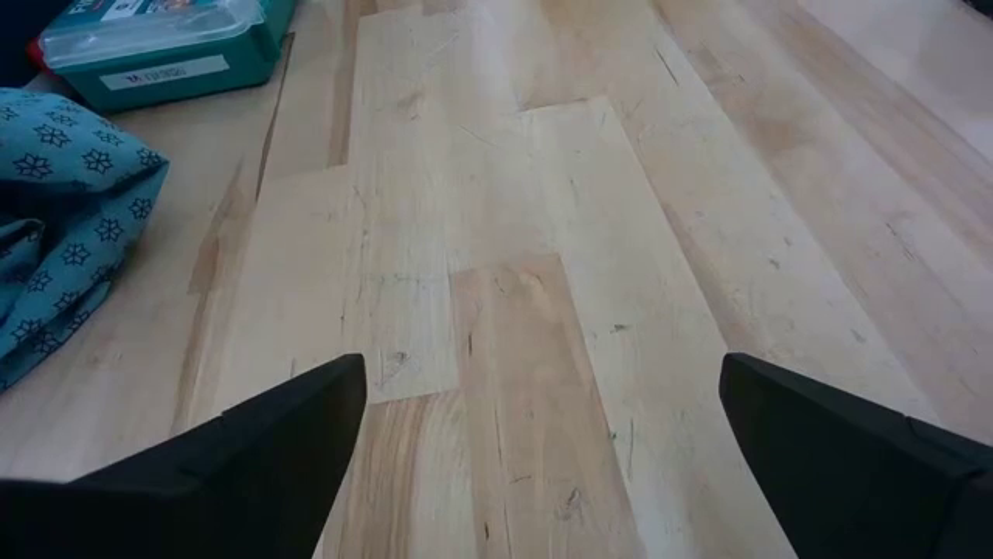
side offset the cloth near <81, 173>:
left by 0.17 m
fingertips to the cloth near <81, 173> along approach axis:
0.10 m
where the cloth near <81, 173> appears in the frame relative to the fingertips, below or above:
above
